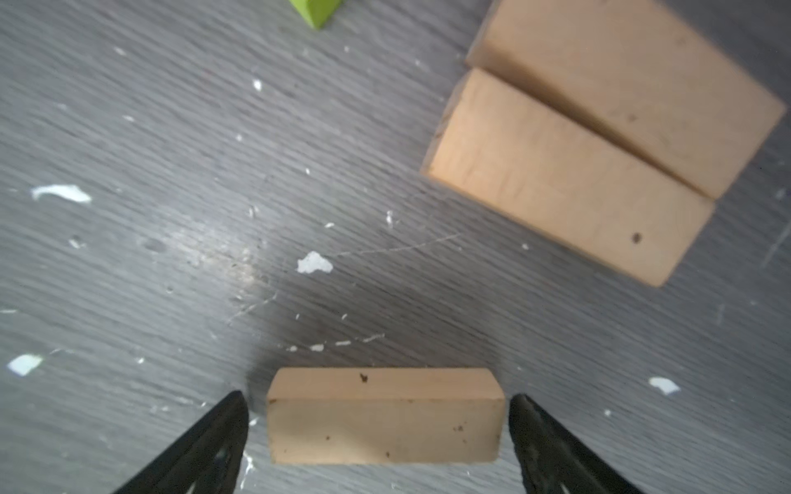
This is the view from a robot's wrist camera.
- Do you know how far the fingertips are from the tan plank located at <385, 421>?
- 8 mm
